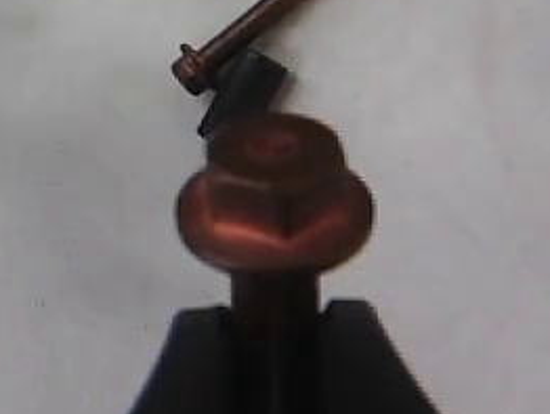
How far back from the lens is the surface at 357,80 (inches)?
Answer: 12.7 inches
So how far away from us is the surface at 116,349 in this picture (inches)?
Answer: 13.9 inches
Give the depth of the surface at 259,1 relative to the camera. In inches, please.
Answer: 12.9 inches
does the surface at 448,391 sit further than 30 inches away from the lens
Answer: no
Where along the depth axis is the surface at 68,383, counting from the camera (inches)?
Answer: 14.1 inches
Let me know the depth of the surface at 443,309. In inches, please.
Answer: 12.3 inches
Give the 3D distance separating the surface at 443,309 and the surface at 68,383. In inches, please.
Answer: 5.1 inches
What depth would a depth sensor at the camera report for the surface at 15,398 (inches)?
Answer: 14.4 inches
